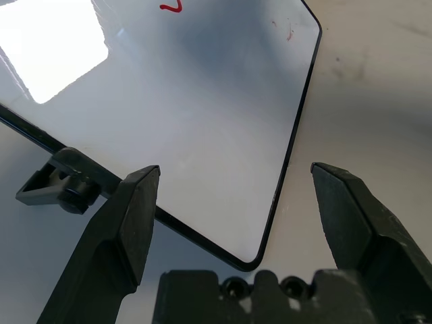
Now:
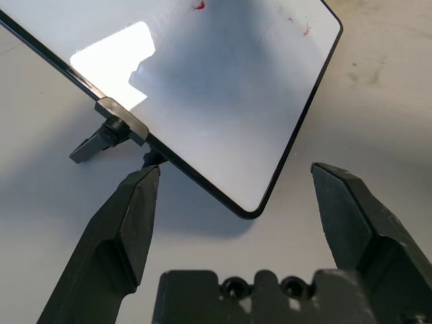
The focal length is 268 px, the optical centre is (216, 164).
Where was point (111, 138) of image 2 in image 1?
[75, 206]
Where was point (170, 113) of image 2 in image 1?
[149, 155]
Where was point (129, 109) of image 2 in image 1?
[96, 160]
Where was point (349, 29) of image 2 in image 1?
[330, 29]
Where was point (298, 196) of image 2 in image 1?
[298, 228]
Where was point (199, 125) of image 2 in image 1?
[185, 165]
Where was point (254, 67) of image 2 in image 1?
[240, 83]
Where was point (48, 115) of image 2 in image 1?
out of view
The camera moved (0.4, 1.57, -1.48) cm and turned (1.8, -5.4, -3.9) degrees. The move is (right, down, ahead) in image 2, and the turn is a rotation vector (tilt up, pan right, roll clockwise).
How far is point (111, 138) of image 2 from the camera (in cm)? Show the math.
Match in image 1: (75, 206)
Lens distortion: small
With the camera's turn undone = (75, 206) rotated by (-1.8, 5.4, 3.9) degrees = (103, 204)
Disparity in y = 204 - 138 = 66 px
Pixels from centre = 204 - 164 = 40 px
Depth = (focal length * move down - pixels from centre * move ahead) / disparity = (268 * 1.57 - 40 * (-1.48)) / 66 = (420.76 - (-59.2)) / 66 = 479.96 / 66 = 7.3 cm
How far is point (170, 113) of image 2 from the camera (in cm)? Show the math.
Match in image 1: (149, 155)
Lens distortion: small
With the camera's turn undone = (149, 155) rotated by (-1.8, 5.4, 3.9) degrees = (176, 160)
Disparity in y = 160 - 113 = 47 px
Pixels from centre = 160 - 164 = -4 px
Depth = (focal length * move down - pixels from centre * move ahead) / disparity = (268 * 1.57 - (-4) * (-1.48)) / 47 = (420.76 - 5.92) / 47 = 414.84 / 47 = 8.8 cm
